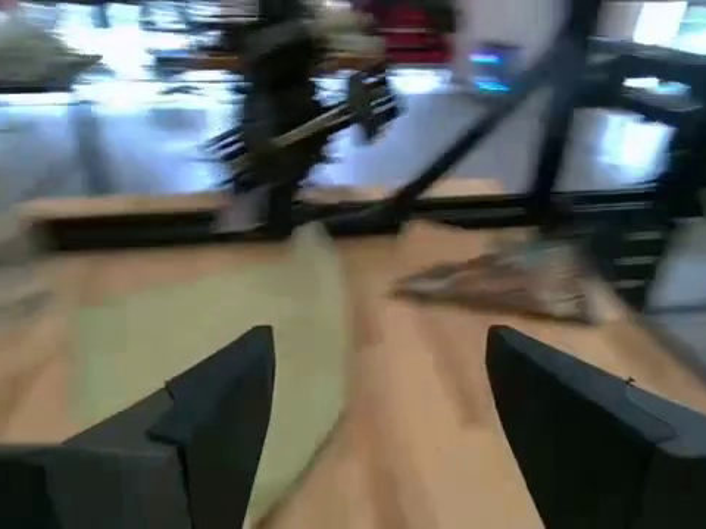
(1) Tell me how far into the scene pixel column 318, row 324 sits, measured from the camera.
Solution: 48.9 cm
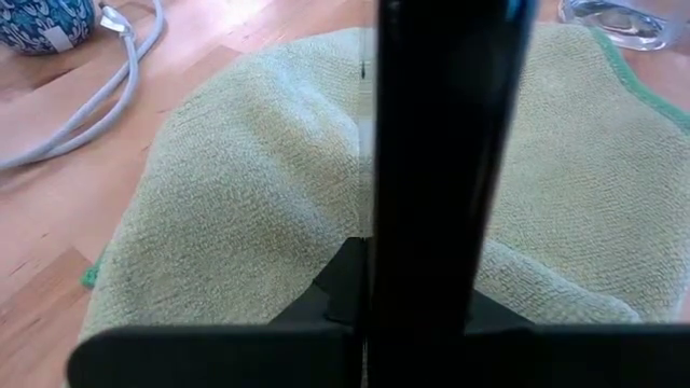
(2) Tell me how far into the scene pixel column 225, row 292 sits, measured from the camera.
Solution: 12.7 cm
